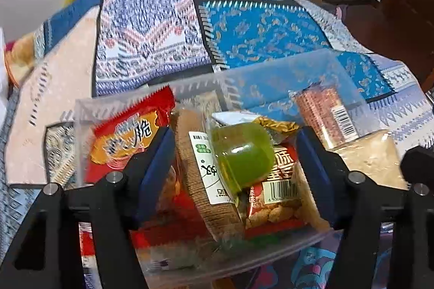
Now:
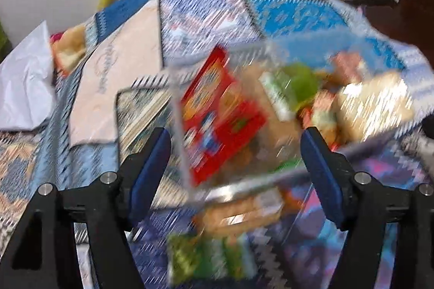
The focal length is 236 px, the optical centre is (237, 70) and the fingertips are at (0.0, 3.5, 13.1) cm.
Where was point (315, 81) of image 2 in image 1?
[270, 141]
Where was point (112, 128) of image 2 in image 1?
[42, 168]
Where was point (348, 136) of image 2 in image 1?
[309, 217]
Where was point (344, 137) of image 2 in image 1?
[304, 217]
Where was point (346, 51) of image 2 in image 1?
[318, 86]
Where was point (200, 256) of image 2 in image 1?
out of view
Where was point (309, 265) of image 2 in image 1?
out of view
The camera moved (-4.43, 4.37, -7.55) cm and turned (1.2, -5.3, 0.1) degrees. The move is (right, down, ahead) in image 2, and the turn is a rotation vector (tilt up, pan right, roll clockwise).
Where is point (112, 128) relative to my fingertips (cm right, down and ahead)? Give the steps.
Match in image 1: (42, 168)
Lens distortion: too large to triangulate
Depth by eye ≈ 28.6 cm
Right of the camera ≈ -17.2 cm
Down from the camera ≈ 8.1 cm
From the fingertips = (right, down, depth) − fingertips = (-17.2, 8.1, 28.6) − (0.0, 3.5, 13.1) = (-17.2, 4.6, 15.5) cm
Between the fingers? no
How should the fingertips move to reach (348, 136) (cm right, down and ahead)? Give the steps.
Match in image 1: (309, 217)
Lens distortion: too large to triangulate
Depth by eye ≈ 20.4 cm
Right of the camera ≈ 10.7 cm
Down from the camera ≈ 6.4 cm
From the fingertips = (right, down, depth) − fingertips = (10.7, 6.4, 20.4) − (0.0, 3.5, 13.1) = (10.7, 2.9, 7.3) cm
Between the fingers? no
